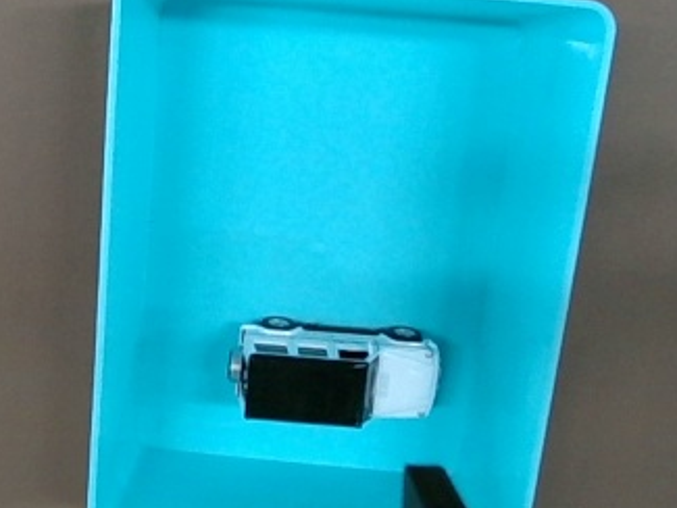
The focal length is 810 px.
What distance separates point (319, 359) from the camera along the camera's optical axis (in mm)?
449

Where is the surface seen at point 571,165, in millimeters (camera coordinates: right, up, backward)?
(107, 42, -391)

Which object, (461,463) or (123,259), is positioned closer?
(123,259)

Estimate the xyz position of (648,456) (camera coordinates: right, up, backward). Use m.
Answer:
(0.177, -0.116, -0.503)

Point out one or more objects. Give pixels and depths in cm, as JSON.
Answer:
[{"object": "toy", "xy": [336, 375], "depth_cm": 45.1}, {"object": "bin", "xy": [142, 271], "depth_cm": 43.7}]

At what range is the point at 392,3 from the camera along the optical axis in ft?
1.28

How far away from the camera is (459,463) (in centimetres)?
49.3

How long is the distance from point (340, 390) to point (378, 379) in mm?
22

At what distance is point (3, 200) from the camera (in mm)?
432

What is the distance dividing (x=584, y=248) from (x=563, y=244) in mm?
83

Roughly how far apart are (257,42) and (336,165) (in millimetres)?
81

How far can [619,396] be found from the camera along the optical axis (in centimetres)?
49.2

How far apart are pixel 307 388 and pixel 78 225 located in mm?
157

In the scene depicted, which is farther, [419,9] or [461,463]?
[461,463]

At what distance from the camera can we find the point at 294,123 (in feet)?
1.46

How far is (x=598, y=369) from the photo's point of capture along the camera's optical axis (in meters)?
0.49

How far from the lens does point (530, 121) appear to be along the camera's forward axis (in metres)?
0.43
